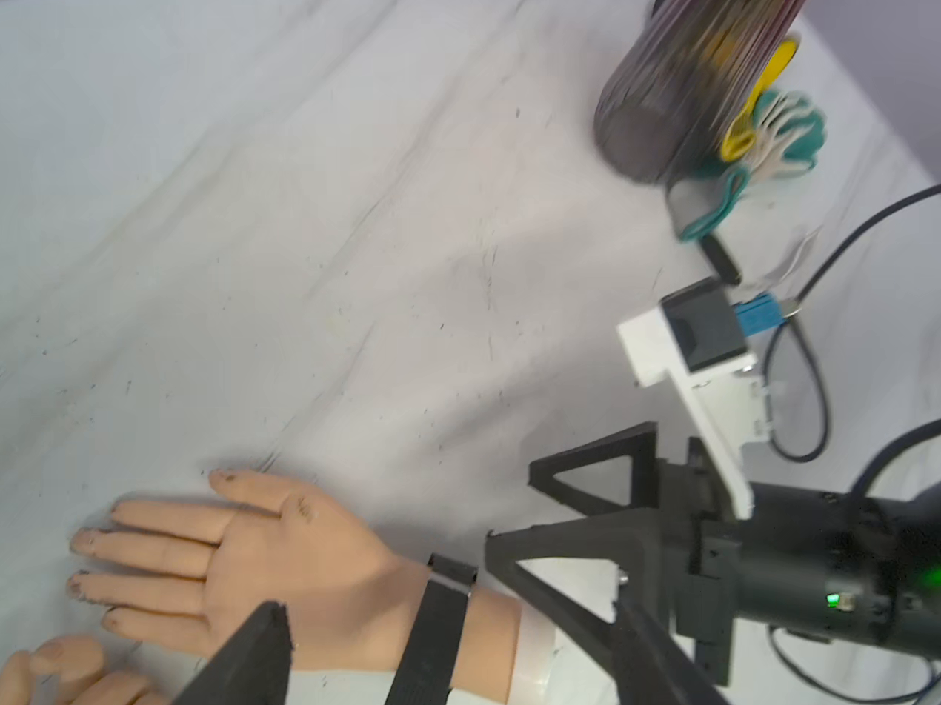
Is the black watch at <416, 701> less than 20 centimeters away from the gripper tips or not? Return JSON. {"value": true}
